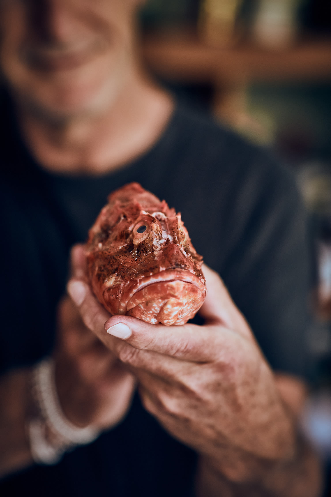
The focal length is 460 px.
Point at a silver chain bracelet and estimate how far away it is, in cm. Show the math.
Position in the image: (52, 419)
Opposite edges: (40, 363), (60, 458)
Size in pixels = √((60 - 40)² + (458 - 363)²) = 97 px
Real size ≈ 6.5 cm
Distance from the camera = focal length × real size / size in pixels = 460 × 6.5 / 97 = 30.8 cm
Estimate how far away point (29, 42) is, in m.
0.406
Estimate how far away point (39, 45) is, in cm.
40.4
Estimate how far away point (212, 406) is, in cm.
22.4
